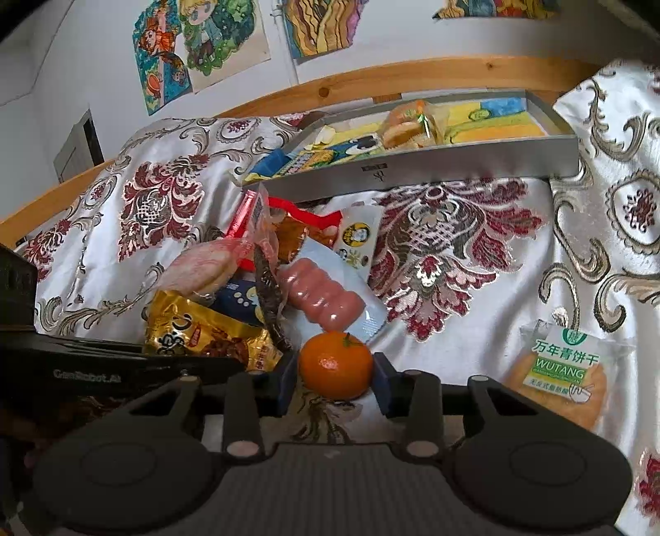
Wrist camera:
[INFO] the bed near (474, 288) distance from viewpoint: 17.7 cm
[INFO] distance camera to the grey tray near (453, 161): 22.1 cm
[INFO] depth of point (97, 141): 92.4 cm
[INFO] the bed near (474, 288) to point (302, 427) straight line: 13.0 cm
[INFO] deeper of point (429, 390) and point (210, 86): point (210, 86)
[INFO] distance the grey tray near (453, 161) to point (210, 86): 68.0 cm
[INFO] point (369, 326) depth beyond point (302, 427): 4.4 cm
